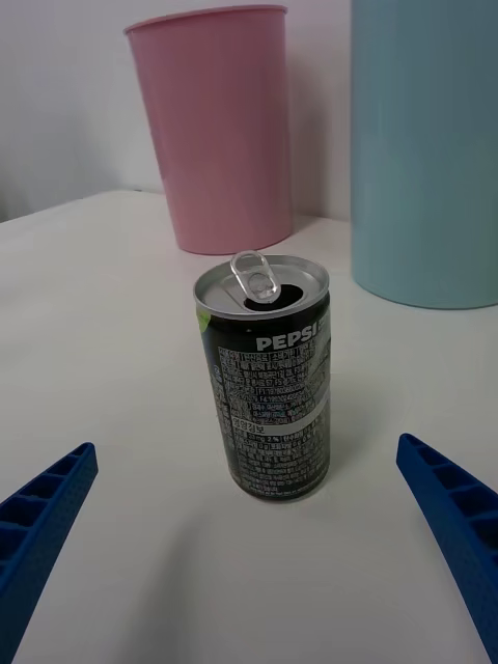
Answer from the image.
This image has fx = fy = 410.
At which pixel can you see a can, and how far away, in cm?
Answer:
(x=267, y=384), 15 cm
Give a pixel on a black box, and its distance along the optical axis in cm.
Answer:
I can't tell, because I don't see any black box.
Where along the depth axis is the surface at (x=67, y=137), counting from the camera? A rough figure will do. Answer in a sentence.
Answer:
The estimated depth of the surface at (x=67, y=137) from the camera is 89 cm.
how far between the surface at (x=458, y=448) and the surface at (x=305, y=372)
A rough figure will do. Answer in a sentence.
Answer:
The actual distance between the surface at (x=458, y=448) and the surface at (x=305, y=372) is close to 11 cm.
